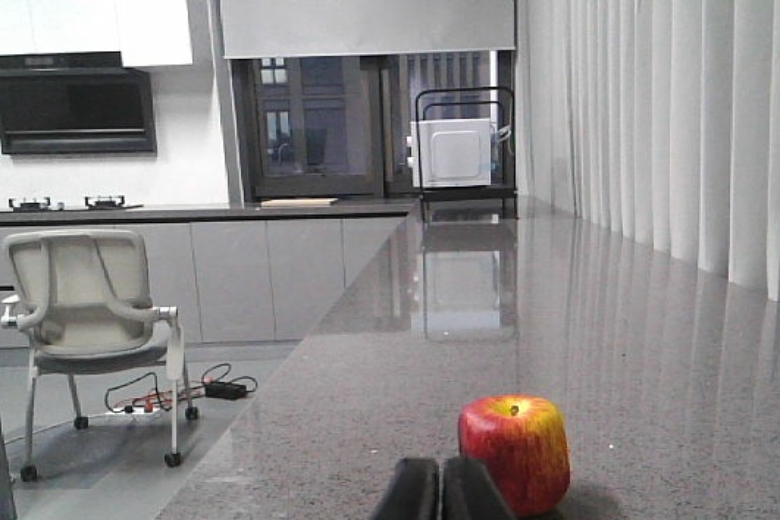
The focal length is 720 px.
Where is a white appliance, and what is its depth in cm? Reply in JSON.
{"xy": [451, 150], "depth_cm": 287.2}
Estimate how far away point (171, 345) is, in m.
2.705
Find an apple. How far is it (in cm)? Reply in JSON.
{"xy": [516, 451], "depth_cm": 41.7}
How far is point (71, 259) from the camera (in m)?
2.472
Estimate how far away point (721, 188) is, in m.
1.251
